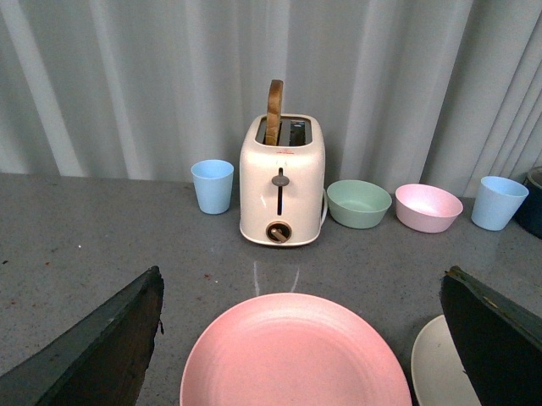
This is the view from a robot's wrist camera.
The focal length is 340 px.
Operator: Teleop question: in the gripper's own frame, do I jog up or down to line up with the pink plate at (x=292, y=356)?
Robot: down
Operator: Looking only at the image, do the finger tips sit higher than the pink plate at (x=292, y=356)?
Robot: yes
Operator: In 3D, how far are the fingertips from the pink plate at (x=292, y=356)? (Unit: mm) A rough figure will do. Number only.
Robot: 332
